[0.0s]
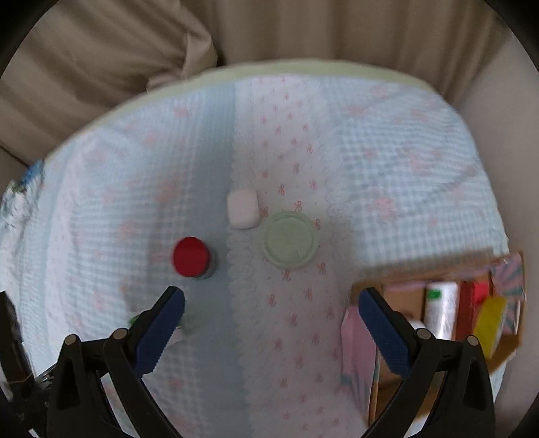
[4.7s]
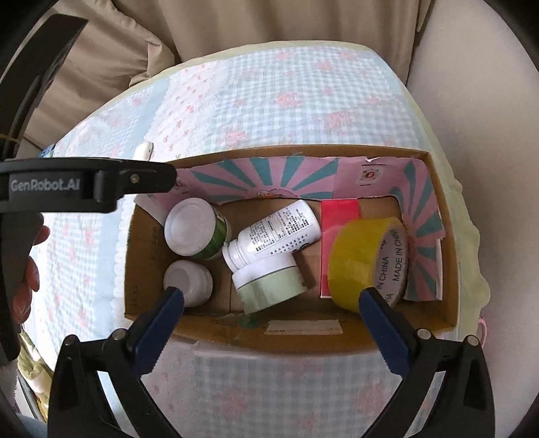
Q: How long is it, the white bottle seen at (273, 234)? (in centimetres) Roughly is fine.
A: 11 cm
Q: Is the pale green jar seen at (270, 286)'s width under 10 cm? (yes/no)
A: yes
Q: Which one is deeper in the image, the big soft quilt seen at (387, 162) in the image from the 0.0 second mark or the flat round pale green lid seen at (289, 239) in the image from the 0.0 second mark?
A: the big soft quilt
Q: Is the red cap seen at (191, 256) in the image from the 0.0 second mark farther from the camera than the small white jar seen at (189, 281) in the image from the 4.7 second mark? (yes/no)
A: yes
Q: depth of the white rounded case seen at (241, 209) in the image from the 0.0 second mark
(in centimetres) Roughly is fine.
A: 29 cm
